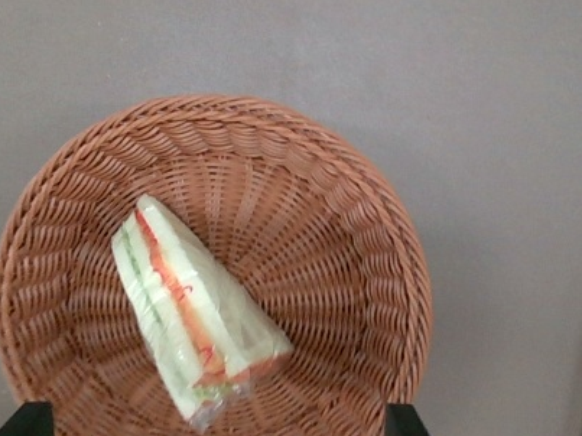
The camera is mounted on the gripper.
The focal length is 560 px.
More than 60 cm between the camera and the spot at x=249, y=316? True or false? false
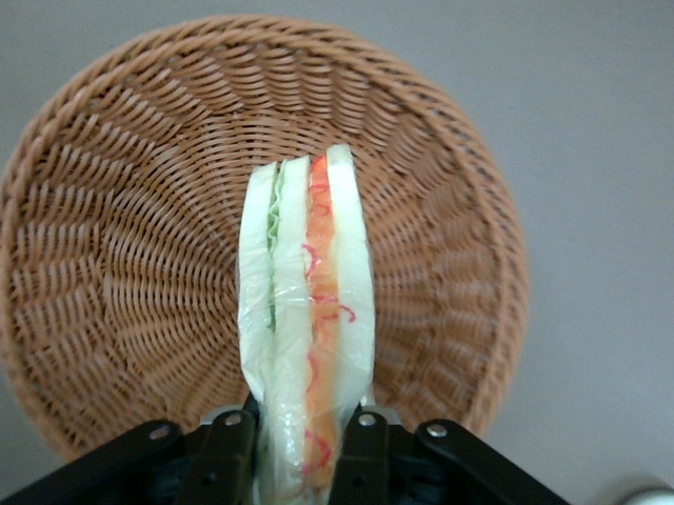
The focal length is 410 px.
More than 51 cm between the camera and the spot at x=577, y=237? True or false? false
